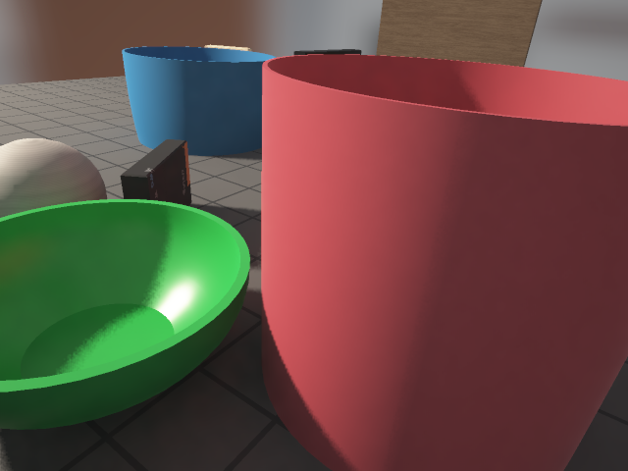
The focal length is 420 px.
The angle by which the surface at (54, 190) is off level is 64°.
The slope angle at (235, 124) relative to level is 86°.
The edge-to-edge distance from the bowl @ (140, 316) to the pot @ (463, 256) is 0.4 cm.
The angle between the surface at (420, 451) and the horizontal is 90°.
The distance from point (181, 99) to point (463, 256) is 32.4 cm.
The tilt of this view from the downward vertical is 63°.
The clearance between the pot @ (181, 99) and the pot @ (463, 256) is 21.1 cm.
